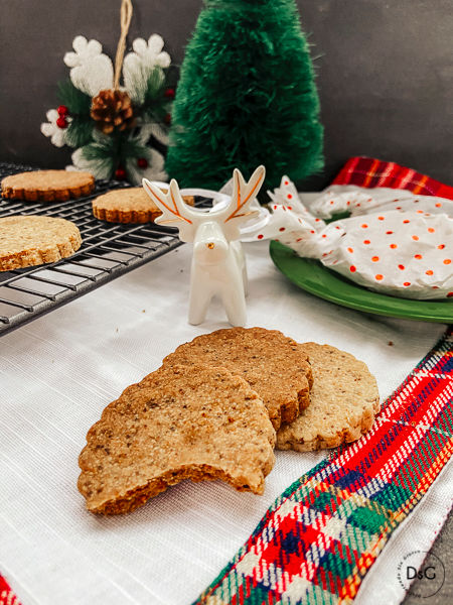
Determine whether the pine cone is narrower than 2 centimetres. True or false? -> false
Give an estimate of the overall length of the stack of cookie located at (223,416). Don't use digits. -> twelve centimetres
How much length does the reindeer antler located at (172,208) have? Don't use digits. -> four centimetres
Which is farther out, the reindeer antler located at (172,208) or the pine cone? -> the pine cone
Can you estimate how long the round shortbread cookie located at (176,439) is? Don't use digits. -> seven centimetres
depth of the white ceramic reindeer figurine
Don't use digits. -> thirty-five centimetres
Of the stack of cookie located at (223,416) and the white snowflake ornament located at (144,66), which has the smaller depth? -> the stack of cookie
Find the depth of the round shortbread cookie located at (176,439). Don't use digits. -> twenty-nine centimetres
